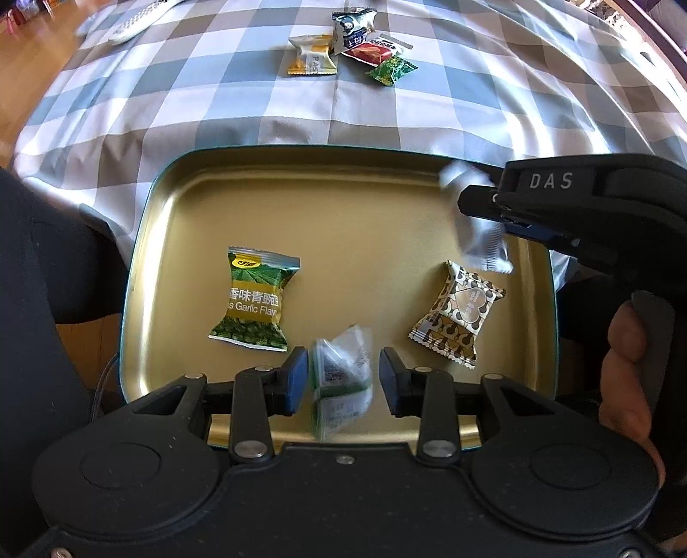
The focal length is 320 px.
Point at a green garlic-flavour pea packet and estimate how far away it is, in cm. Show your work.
Position in the image: (261, 276)
Edges: (247, 347), (267, 251)
Size in pixels = √((267 - 247)² + (347 - 251)²) = 98 px
Physical size ≈ 6.5 cm
Depth = focal length × physical size / size in pixels = 320 × 6.5 / 98 = 21.2 cm
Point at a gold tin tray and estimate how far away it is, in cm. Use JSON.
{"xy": [363, 217], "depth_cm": 23.9}
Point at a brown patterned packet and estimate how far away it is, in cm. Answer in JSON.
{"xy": [449, 328], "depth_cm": 20.9}
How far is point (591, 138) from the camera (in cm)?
28.3
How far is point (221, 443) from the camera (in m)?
0.182
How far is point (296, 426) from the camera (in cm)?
19.8
